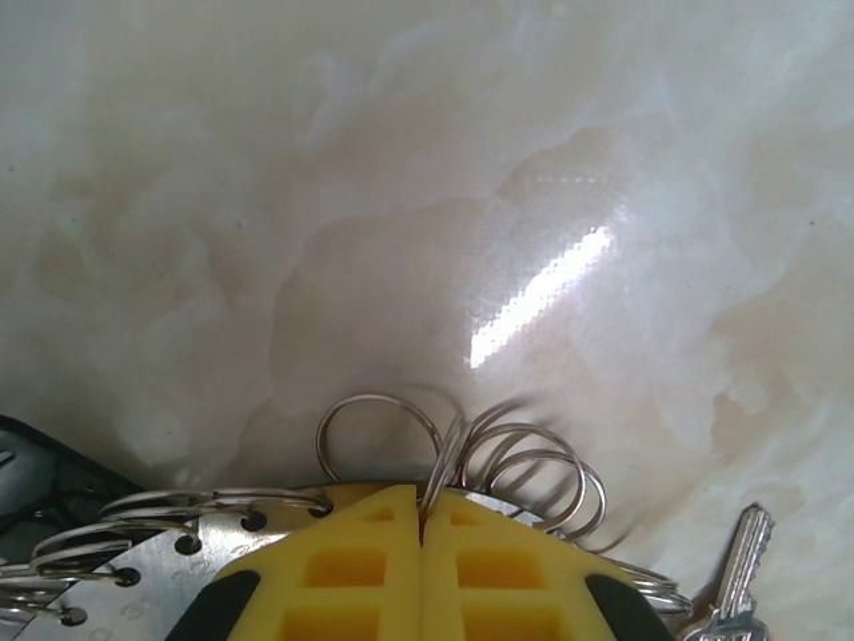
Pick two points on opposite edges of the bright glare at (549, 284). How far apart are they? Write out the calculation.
Physical size ≈ 3.1 cm
Opposite edges: (470, 358), (607, 230)
Apparent size = √((607 − 470)² + (358 − 230)²) = 187 px
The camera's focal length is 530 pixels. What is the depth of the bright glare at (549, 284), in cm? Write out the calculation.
Depth = focal length × physical size ÷ apparent size = 530 × 3.1 ÷ 187 = 8.8 cm
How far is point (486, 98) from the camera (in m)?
0.075
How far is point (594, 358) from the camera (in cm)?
9.6
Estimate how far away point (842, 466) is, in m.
0.119
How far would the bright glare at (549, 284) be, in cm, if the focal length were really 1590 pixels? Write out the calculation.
Depth = focal length × physical size ÷ apparent size = 1590 × 3.1 ÷ 187 = 26.4 cm
